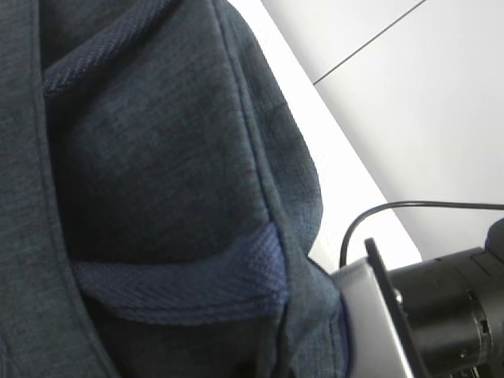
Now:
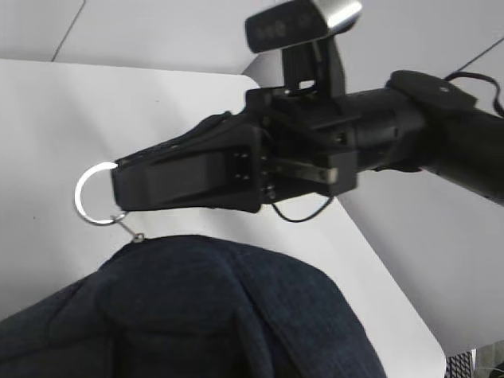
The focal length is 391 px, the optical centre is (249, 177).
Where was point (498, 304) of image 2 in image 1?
[475, 211]
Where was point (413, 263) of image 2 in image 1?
[396, 172]
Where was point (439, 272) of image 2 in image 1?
[421, 180]
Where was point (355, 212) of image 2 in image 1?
[344, 121]
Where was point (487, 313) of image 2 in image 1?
[463, 220]
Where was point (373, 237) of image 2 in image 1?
[359, 147]
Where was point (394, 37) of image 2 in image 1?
out of view
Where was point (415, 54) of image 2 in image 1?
out of view
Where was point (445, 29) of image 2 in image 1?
out of view
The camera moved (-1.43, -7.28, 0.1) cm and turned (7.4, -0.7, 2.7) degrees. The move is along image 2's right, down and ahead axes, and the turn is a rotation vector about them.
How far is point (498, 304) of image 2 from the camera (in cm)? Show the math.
Same point in image 1: (475, 211)
Lens distortion: small
Without the rotation = (475, 211) rotated by (-7.4, 0.7, -2.7) degrees = (488, 252)
Disparity in y = 252 − 304 = -52 px
Pixels from centre = 252 − 177 = 75 px
Depth = (focal length × move down − pixels from centre × move ahead) / disparity = (391 × (-7.28) − 75 × 0.1) / (-52) = (-2846.48 − 7.5) / (-52) = -2853.98 / (-52) = 54.9 cm
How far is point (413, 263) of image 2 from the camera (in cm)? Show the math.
Same point in image 1: (396, 172)
Lens distortion: small
Without the rotation = (396, 172) rotated by (-7.4, 0.7, -2.7) degrees = (403, 216)
Disparity in y = 216 − 263 = -47 px
Pixels from centre = 216 − 177 = 39 px
Depth = (focal length × move down − pixels from centre × move ahead) / disparity = (391 × (-7.28) − 39 × 0.1) / (-47) = (-2846.48 − 3.9) / (-47) = -2850.38 / (-47) = 60.6 cm
